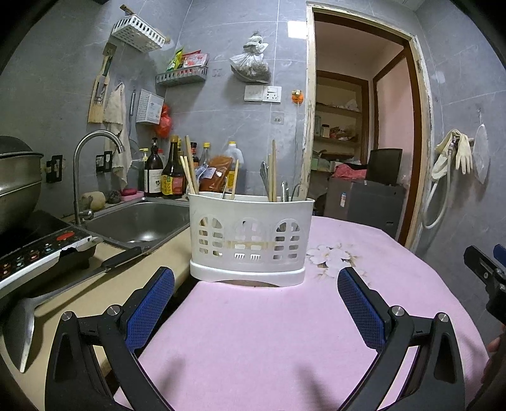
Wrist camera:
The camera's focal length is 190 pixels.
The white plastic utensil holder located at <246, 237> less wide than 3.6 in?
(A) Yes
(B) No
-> (B) No
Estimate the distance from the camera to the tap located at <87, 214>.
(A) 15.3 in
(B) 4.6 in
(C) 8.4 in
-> (A) 15.3 in
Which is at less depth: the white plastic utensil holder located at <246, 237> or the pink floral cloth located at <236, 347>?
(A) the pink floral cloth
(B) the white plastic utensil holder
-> (A) the pink floral cloth
